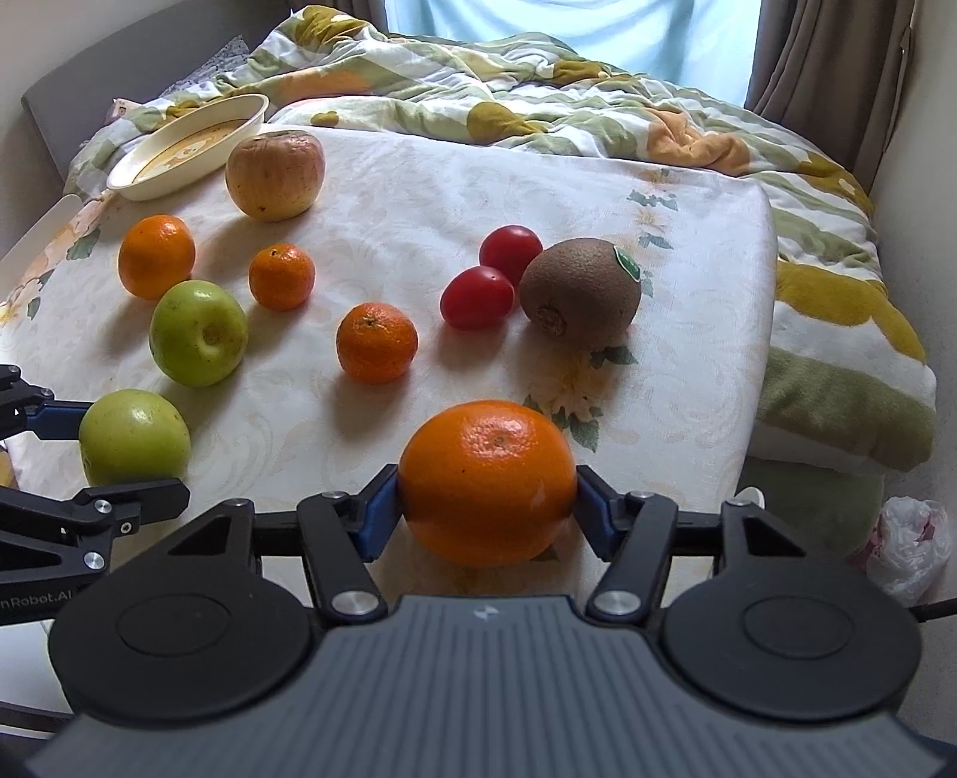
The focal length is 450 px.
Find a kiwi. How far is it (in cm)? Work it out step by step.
Position in the image: (576, 290)
Endpoints: (547, 333), (615, 251)
Size in pixels = √((615 - 547)² + (333 - 251)²) = 107 px
Real size ≈ 4.6 cm
Depth = focal length × real size / size in pixels = 450 × 4.6 / 107 = 19.3 cm
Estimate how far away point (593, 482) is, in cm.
11.4
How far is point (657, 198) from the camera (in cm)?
27.5
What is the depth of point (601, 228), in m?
0.25
